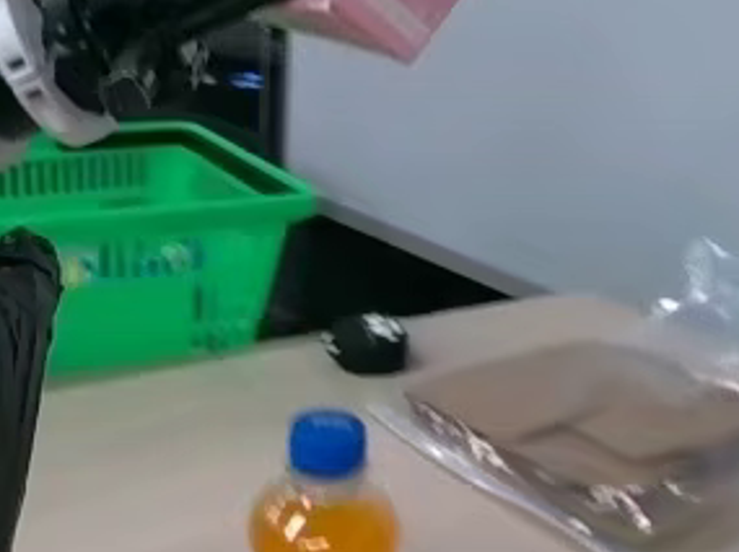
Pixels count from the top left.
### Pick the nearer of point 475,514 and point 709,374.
point 475,514

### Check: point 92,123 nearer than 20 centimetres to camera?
no

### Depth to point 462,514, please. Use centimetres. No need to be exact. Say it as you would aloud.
sixty centimetres

